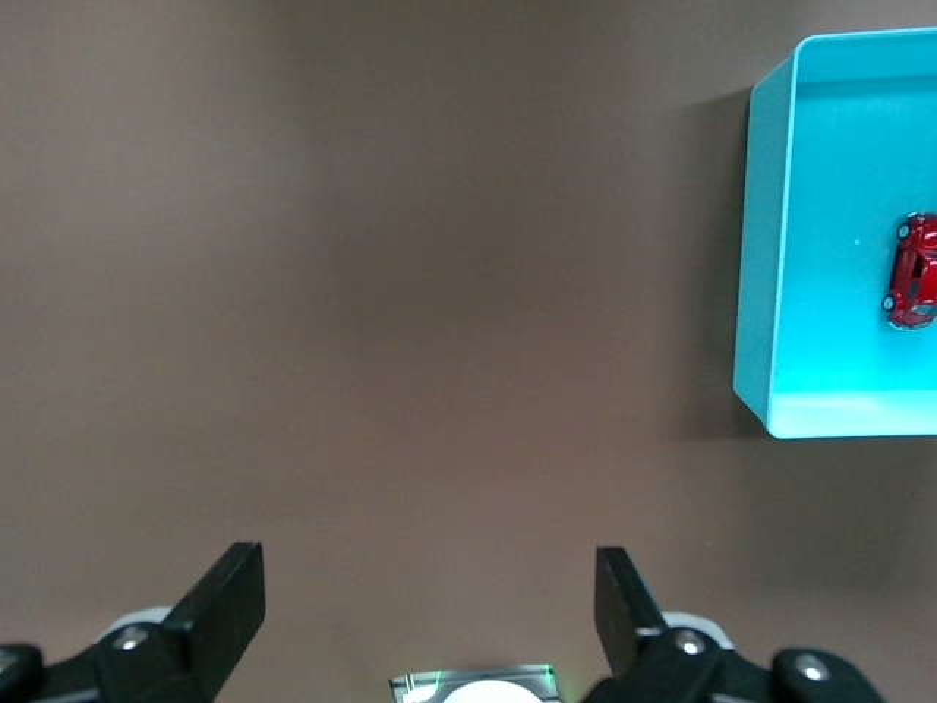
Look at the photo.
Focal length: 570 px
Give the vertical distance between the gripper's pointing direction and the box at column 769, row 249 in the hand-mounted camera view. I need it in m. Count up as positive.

0.111

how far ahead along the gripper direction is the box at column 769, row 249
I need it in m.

0.330

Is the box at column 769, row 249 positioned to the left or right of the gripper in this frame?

right

